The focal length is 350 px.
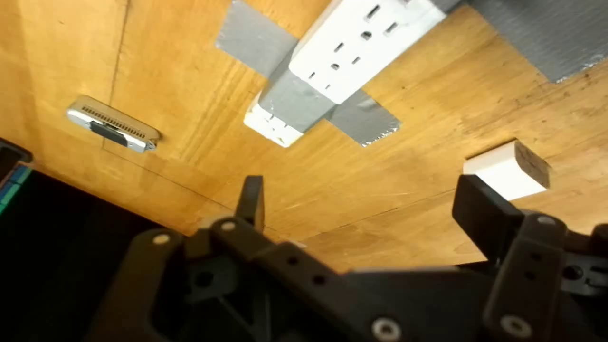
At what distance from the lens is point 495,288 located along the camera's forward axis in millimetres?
77

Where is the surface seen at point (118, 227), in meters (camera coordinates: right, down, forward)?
(-0.349, 0.103, 0.654)

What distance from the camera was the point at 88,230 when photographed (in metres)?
0.633

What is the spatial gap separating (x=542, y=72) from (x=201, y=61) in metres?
0.237

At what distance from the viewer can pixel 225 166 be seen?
16.31 inches

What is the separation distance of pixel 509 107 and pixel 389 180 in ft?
0.433

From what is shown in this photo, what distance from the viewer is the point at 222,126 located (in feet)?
1.135

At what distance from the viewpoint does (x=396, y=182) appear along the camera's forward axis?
0.343 metres

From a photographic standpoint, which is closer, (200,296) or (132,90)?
(200,296)

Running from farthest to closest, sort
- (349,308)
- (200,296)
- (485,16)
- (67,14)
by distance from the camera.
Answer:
(67,14)
(485,16)
(200,296)
(349,308)

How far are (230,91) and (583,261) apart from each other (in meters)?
0.263

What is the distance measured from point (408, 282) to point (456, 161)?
23.1 centimetres

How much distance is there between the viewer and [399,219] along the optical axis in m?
0.403

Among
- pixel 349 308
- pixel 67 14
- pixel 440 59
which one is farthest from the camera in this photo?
pixel 67 14

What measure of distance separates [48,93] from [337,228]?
1.232ft

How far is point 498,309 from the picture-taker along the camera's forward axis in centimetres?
7.1

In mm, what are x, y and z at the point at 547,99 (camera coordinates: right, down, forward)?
(154, -46, 222)

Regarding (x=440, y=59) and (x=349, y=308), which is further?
(x=440, y=59)

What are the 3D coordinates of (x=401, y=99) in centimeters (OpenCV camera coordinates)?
(7.0, -5.4, 25.4)

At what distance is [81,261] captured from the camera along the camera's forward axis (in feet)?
2.015

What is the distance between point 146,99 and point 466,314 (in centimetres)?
34.3

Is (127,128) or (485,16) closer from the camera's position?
(485,16)

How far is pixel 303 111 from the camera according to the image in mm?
248
